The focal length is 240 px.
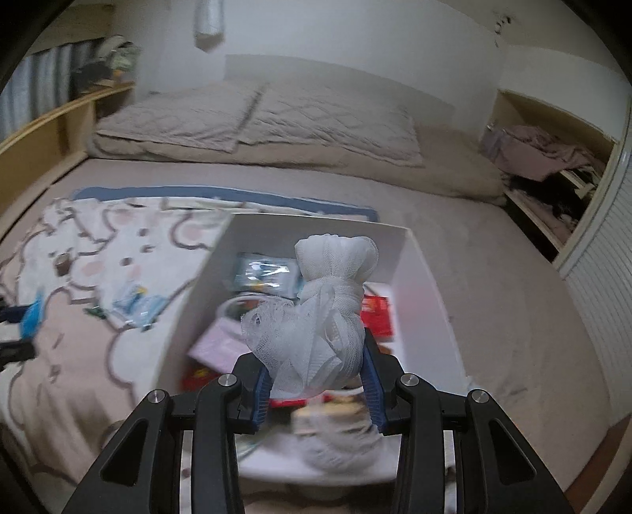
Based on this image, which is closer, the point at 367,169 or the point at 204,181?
the point at 204,181

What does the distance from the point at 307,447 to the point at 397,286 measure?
26.6 cm

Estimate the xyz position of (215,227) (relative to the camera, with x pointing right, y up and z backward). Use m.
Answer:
(-0.205, 0.088, -0.450)

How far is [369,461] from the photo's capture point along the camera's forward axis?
183mm

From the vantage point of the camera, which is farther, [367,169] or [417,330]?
[367,169]

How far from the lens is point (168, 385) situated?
0.535ft

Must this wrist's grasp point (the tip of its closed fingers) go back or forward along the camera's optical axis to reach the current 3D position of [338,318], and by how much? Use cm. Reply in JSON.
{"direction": "back", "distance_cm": 3.5}

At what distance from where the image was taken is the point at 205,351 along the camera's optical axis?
21.4 cm

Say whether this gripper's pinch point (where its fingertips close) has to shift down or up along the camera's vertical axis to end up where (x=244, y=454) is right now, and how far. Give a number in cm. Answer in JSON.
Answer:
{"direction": "down", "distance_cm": 15.6}

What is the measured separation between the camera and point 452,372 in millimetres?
190

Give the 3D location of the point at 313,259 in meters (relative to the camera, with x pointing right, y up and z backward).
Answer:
(-0.002, 0.006, -0.112)

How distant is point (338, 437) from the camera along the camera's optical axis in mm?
182

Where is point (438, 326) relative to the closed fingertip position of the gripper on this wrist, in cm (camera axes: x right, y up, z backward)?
(12.7, -2.2, -10.3)

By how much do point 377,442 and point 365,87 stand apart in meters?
1.249

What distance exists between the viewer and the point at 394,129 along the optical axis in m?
0.791

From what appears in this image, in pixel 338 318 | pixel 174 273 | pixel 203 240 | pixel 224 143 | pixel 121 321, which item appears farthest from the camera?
pixel 224 143

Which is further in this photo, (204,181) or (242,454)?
(204,181)

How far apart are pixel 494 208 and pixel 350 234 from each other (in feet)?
3.058

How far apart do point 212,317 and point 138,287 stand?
17.1cm

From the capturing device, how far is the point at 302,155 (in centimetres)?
75.8

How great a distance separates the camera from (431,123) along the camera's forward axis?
0.987 m

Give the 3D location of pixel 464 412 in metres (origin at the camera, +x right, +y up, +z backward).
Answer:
(0.049, -0.047, -0.060)

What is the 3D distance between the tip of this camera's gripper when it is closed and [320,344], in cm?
4.4

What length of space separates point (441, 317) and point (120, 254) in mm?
537

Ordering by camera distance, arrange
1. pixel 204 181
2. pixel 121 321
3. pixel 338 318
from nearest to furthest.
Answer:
pixel 338 318 → pixel 121 321 → pixel 204 181

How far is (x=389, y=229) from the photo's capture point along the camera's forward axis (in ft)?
1.108

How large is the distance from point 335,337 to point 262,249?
0.302 meters
